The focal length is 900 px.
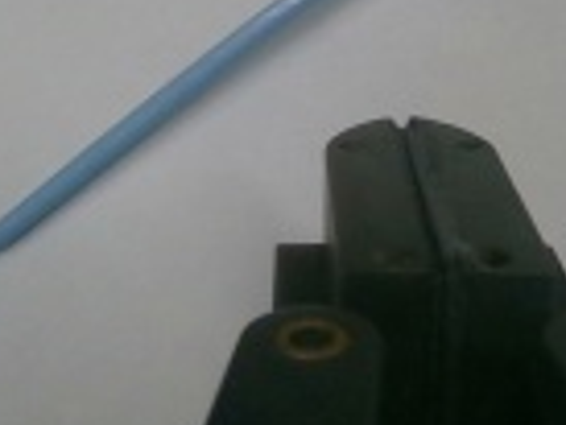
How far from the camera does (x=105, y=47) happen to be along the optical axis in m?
0.17

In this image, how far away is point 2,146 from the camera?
0.17 m

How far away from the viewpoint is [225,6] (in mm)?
171

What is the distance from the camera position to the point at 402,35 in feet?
0.53

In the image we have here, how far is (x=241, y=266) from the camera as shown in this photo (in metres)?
0.15

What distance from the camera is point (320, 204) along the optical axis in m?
0.15

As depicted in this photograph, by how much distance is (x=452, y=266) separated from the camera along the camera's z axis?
0.253 feet

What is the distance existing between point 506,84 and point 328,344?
0.10 metres

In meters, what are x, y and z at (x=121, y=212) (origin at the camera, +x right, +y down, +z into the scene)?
(-0.028, 0.000, 0.160)

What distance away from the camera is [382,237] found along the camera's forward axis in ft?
0.27

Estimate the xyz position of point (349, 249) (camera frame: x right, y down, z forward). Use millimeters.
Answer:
(6, 3, 80)

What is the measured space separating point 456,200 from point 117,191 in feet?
0.28

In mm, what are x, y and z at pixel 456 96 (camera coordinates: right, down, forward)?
(31, -21, 157)

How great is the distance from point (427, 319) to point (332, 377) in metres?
0.01

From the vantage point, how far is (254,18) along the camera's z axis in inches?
6.65
